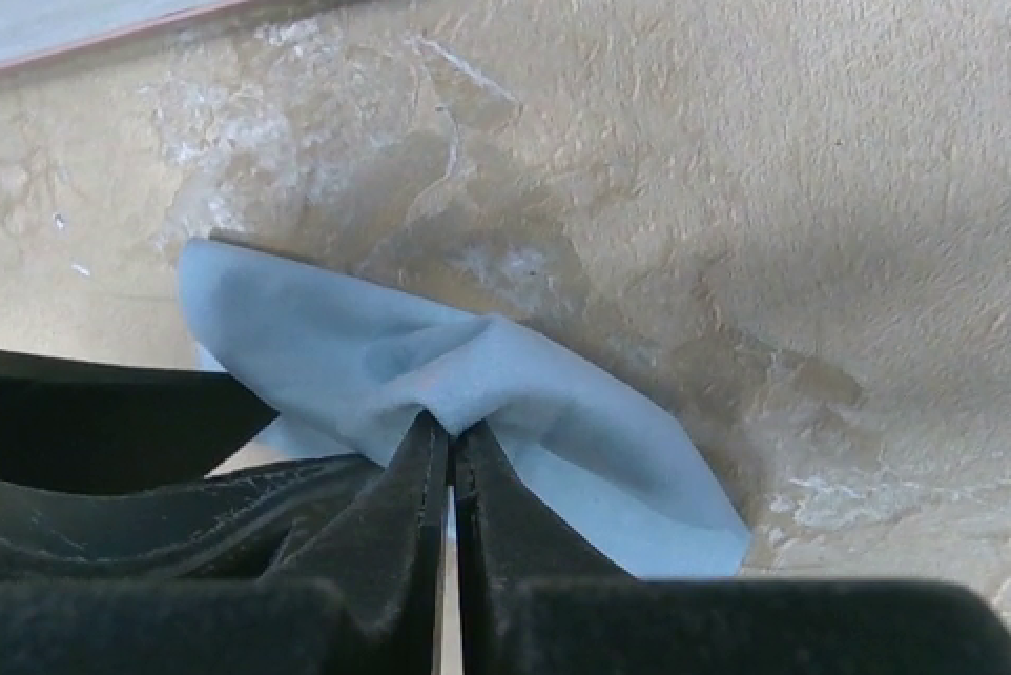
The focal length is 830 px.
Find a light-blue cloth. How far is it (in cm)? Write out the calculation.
Location: (345, 356)
Opposite edges: (183, 309), (729, 503)
Span in the image = sqrt((729 - 183)**2 + (503 - 309)**2) = 579 px
True span ~ 12.6 cm
Distance = focal length * true span / span in the image = 830 * 12.6 / 579 = 18.1 cm
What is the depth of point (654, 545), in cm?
16.7
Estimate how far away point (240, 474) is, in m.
0.146
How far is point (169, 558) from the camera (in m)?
0.114
